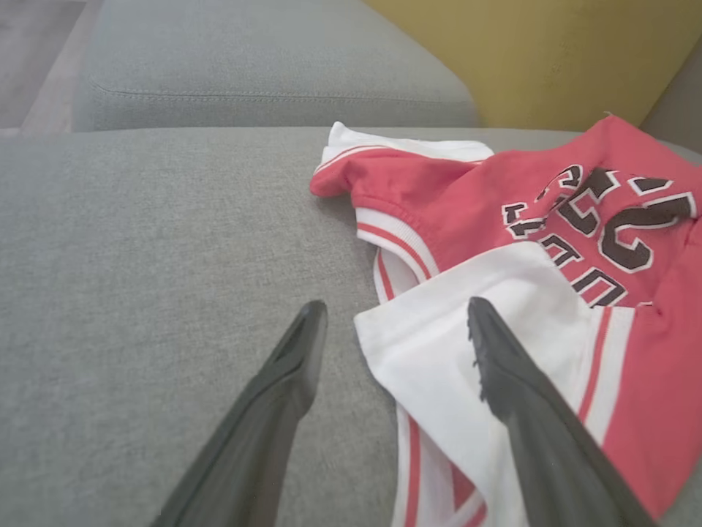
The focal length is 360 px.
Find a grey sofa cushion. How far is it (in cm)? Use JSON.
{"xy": [198, 63], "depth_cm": 40.4}
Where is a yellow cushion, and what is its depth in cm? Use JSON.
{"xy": [559, 61], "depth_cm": 51.2}
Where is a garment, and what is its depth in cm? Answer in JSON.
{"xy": [676, 244], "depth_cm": 20.9}
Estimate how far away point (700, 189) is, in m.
0.210
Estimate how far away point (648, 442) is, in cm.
13.8
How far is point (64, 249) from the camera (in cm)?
16.1
